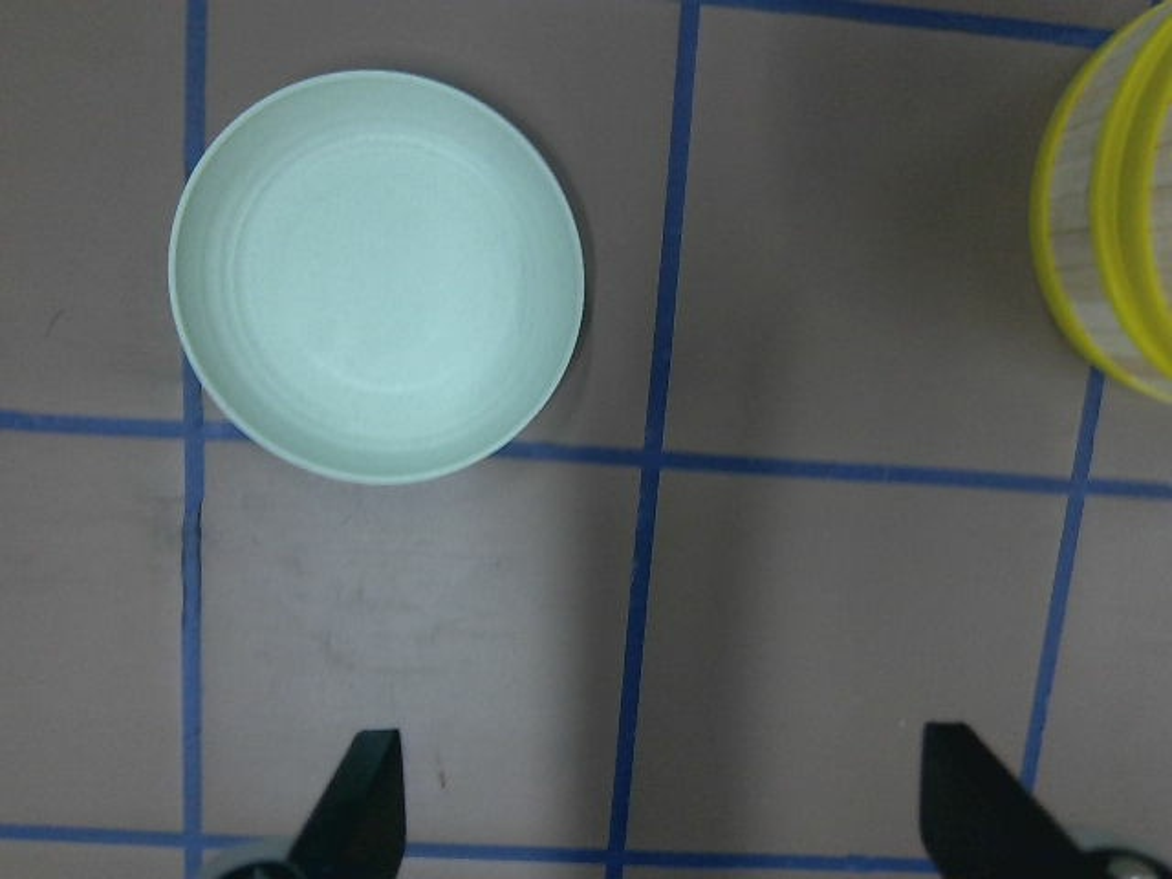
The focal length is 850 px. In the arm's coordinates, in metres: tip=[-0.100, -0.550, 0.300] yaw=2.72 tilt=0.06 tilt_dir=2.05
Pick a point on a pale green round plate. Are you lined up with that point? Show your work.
Pale green round plate: at (376, 248)
Where the gripper would land: (588, 469)
Gap right in the image ≈ -0.108 m
Gap up in the image ≈ 0.118 m
Image right, in the arm's axes = (cos(yaw), sin(yaw)) = (cos(2.72), sin(2.72)) = (-0.912, 0.409)
Image up, in the arm's axes = (-sin(yaw), cos(yaw)) = (-0.409, -0.912)
Move = gap right × image right + gap up × image up = -0.108 × (-0.912, 0.409) + 0.118 × (-0.409, -0.912) = (0.050, -0.152) m
Target = tip + move = (-0.100, -0.550) + (0.050, -0.152) = (-0.050, -0.702) m
Length of the move = √(0.050² + (-0.152)²) = 0.160 m
Lined up (within 0.02 m)? 0.160 ≥ 0.02, so no
